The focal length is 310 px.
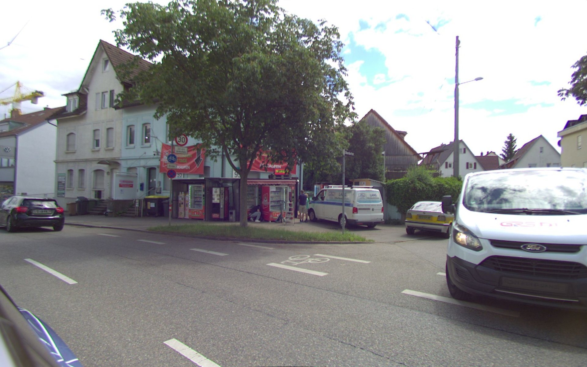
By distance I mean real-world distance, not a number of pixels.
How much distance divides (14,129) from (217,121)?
3303 centimetres

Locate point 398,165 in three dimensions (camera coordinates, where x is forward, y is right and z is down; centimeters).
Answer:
(2455, 879, -135)

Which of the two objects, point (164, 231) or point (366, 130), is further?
point (366, 130)

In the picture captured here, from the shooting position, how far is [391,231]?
13.7 meters

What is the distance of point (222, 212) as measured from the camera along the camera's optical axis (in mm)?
16856

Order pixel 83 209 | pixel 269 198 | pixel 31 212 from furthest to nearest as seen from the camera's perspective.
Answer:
1. pixel 83 209
2. pixel 269 198
3. pixel 31 212

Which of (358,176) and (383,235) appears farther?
(358,176)

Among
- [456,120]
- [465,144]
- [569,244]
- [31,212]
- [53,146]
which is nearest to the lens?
[569,244]

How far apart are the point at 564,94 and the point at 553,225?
13012mm

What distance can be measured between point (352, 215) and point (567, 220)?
1053 centimetres

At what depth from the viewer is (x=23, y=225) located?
1156 centimetres

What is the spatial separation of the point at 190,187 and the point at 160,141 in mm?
5230

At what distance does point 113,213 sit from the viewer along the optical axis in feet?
64.2

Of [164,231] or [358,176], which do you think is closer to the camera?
[164,231]

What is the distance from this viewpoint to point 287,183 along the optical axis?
1802 centimetres

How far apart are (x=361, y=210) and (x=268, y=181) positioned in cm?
580

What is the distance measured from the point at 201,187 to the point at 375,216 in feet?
32.5

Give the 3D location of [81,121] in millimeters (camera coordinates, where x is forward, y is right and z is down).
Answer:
(25250, -17144, -4862)

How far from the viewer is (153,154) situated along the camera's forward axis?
2105cm

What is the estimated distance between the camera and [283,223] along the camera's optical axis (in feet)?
54.6

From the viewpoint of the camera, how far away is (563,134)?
35436 millimetres

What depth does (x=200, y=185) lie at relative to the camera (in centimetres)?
1821

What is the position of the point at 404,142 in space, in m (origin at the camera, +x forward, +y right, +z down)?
(26.47, 9.98, -3.41)
